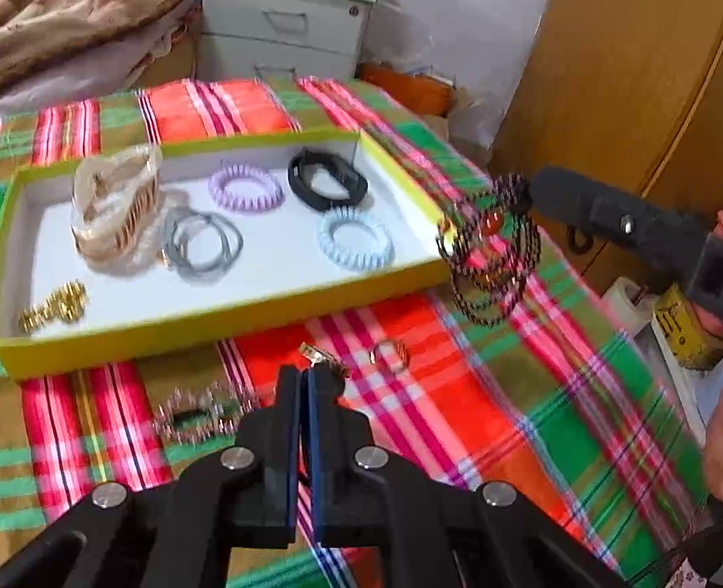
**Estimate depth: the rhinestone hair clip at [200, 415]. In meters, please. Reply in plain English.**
The z-distance from the camera to the rhinestone hair clip at [200, 415] is 0.18 meters.

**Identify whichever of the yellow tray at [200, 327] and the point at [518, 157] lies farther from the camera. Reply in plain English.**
Of the yellow tray at [200, 327] and the point at [518, 157], the camera is farther from the point at [518, 157].

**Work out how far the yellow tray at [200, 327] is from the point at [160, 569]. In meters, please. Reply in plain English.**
The vector from the yellow tray at [200, 327] to the point at [160, 569] has a length of 0.15 meters.

